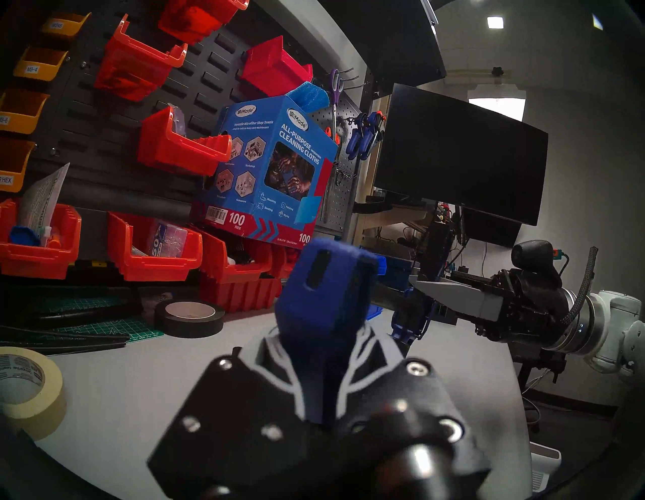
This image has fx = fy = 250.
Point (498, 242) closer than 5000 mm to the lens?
yes
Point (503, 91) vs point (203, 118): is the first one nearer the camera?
no
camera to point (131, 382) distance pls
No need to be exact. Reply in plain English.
Approximately 214 mm.
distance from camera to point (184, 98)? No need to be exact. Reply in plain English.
Its depth is about 429 mm.
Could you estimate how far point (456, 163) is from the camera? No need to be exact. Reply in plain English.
Roughly 759 mm from the viewpoint.
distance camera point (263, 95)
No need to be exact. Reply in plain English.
It's roughly 573 mm from the lens.
